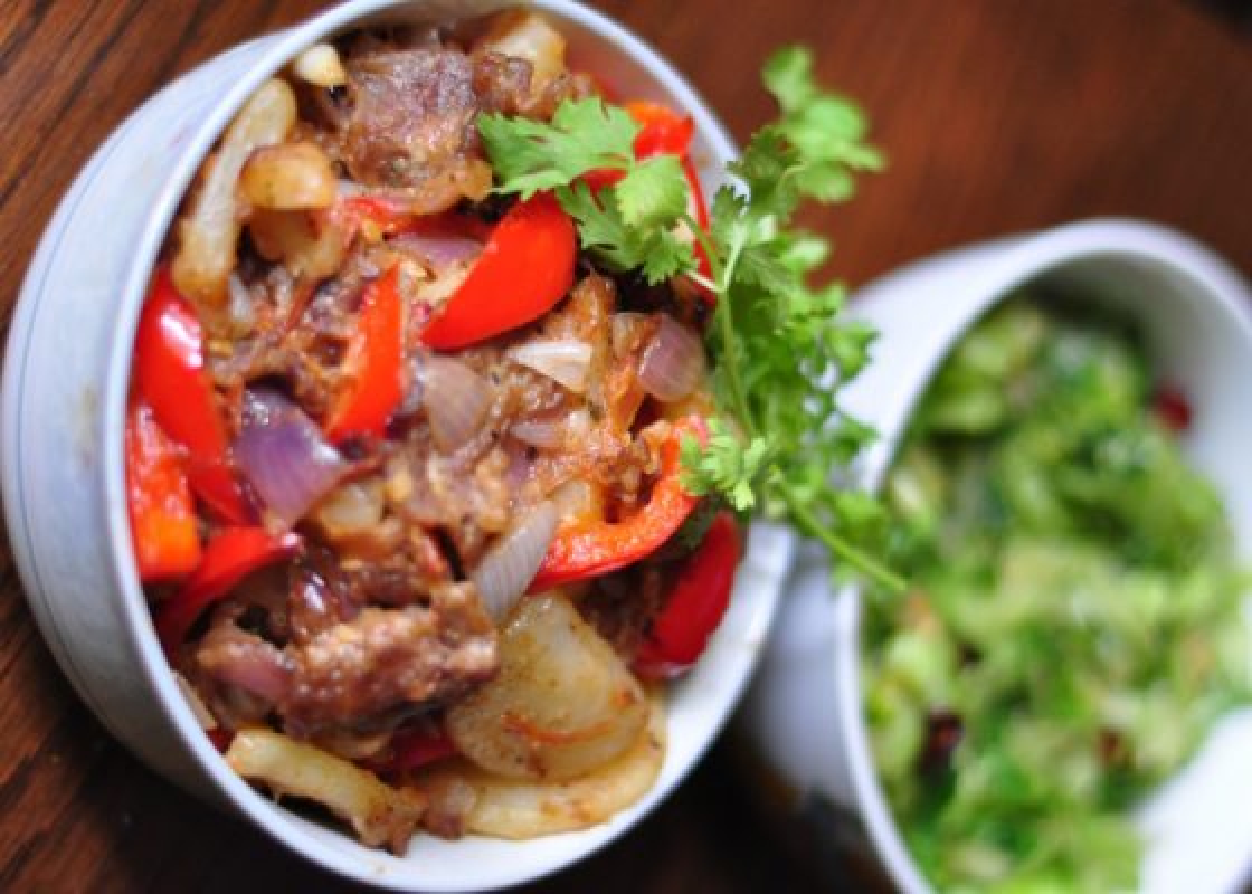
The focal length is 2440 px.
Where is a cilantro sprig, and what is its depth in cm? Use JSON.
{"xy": [747, 284], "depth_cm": 43.5}
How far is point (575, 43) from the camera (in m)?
0.432
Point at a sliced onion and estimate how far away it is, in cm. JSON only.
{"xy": [285, 454], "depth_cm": 39.0}
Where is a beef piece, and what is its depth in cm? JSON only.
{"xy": [390, 660], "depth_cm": 39.1}
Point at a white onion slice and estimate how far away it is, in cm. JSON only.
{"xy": [515, 559], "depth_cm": 40.2}
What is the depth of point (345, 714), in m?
0.393
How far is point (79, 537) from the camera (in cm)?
38.4
